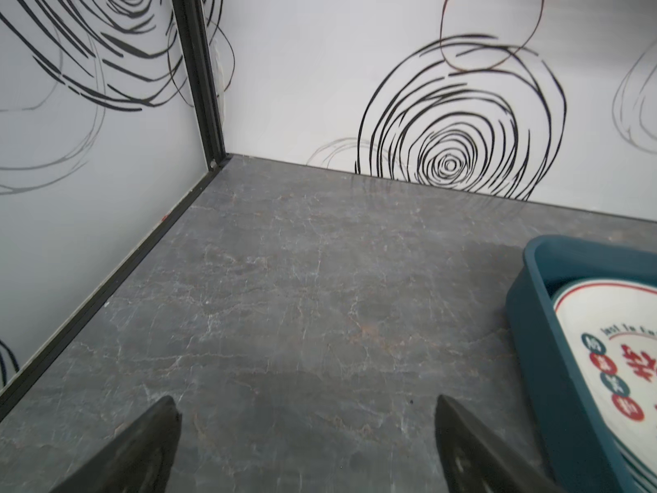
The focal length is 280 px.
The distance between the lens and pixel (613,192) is 19.4 inches.
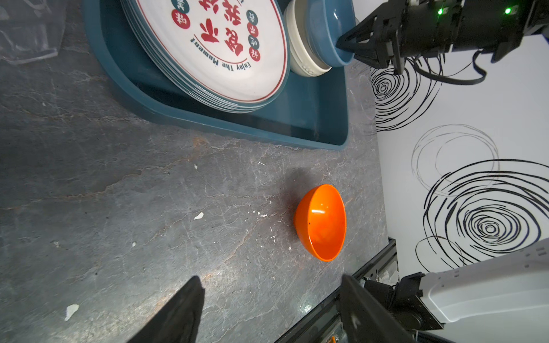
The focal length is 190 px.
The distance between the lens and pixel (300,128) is 14.3 inches.
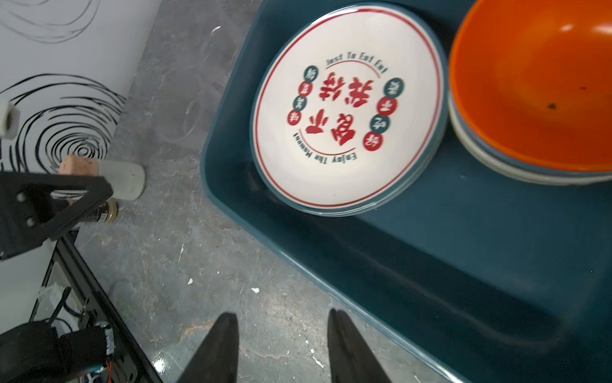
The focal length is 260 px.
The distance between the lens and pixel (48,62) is 17.9 inches.
